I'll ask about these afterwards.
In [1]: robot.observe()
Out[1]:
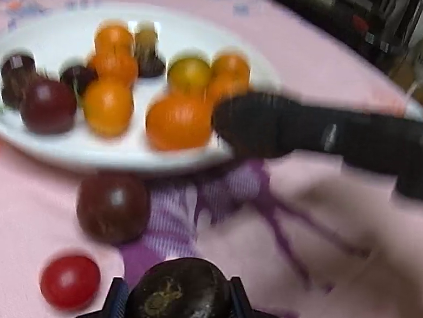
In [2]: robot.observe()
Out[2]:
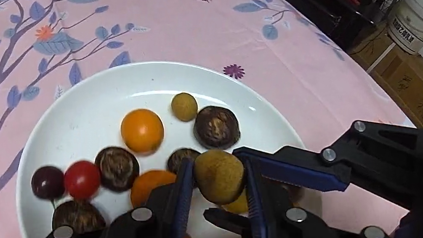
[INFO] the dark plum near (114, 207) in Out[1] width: 0.039 m
